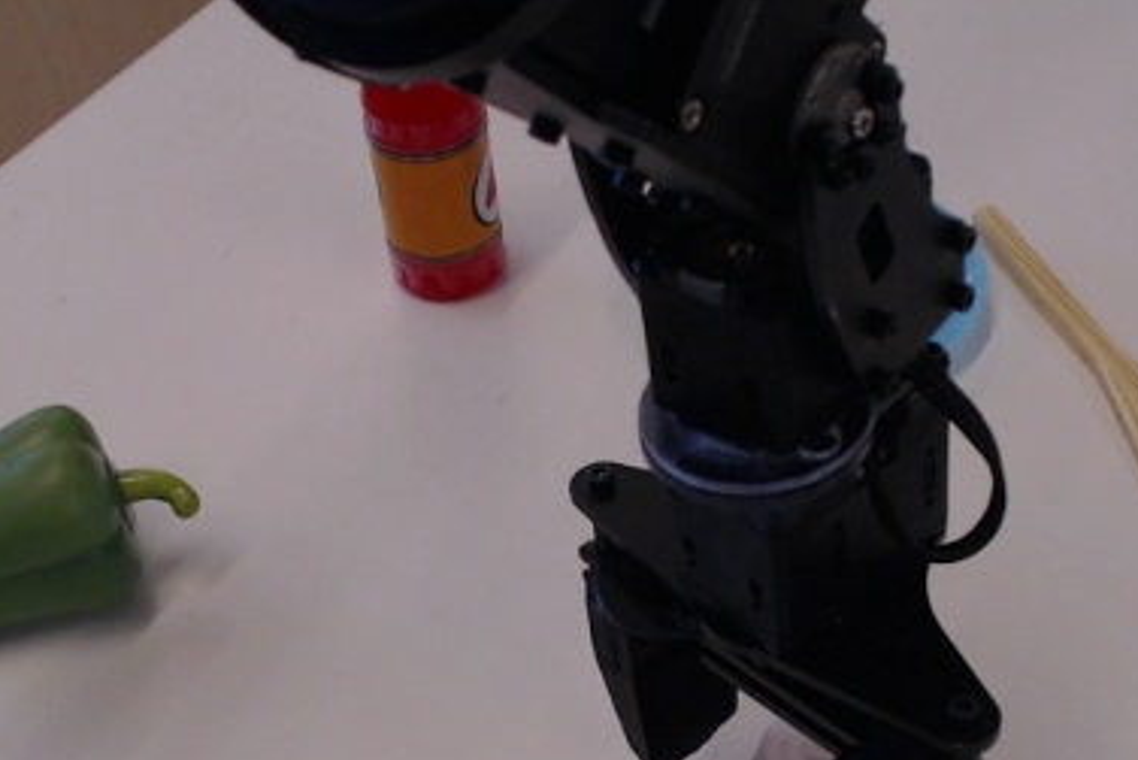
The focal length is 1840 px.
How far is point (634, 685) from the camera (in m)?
0.375
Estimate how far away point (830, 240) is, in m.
0.258
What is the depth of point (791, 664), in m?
0.328
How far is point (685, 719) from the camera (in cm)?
39.5
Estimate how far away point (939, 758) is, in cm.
33.0
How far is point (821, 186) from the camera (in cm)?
25.1
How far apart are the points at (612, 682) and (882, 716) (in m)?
0.080
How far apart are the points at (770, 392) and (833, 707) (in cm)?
8.0
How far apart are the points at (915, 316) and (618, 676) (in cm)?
11.5
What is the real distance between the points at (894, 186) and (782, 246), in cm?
2.1
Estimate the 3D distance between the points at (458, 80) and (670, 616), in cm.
18.4
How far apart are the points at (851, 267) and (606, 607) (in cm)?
11.6
